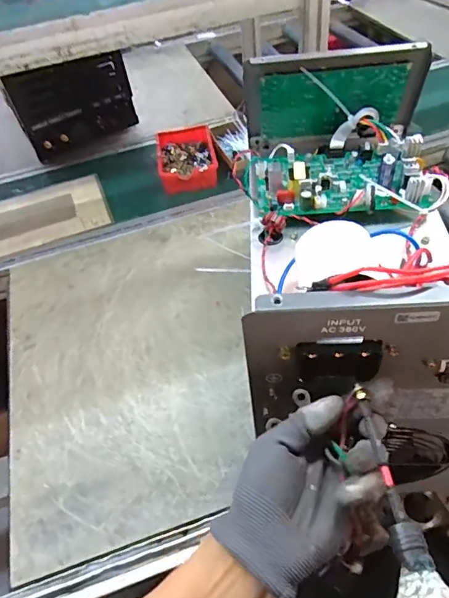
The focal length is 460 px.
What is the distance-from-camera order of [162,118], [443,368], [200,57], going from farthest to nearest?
[200,57] → [162,118] → [443,368]

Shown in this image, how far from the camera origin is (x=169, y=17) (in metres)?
0.765

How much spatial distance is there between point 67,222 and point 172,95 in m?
0.614

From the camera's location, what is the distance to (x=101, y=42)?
0.753 m

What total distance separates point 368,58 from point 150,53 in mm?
1311

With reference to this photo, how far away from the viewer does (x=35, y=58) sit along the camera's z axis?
2.397ft

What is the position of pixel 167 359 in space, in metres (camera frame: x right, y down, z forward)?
(-0.095, 0.101, 0.757)

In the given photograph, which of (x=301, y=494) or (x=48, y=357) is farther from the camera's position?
(x=48, y=357)

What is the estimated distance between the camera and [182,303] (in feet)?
2.766

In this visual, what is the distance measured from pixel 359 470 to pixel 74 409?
1.720 feet

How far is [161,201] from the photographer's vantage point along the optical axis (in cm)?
103.8

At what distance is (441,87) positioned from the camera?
4.214 ft

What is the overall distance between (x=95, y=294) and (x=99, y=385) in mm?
199

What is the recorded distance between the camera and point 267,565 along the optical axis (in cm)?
27.5

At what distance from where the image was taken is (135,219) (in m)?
0.994

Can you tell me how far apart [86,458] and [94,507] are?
7.1 centimetres

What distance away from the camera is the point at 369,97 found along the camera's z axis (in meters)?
0.620

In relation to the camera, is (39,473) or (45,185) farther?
(45,185)

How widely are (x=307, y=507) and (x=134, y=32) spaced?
2.554 ft

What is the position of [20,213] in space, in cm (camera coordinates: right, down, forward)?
(-48.0, -20.1, 107.0)

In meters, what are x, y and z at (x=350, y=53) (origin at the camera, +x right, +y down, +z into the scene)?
(0.157, -0.304, 0.565)

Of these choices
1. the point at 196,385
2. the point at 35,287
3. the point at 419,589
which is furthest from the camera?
the point at 35,287

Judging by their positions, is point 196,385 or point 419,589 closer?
point 419,589
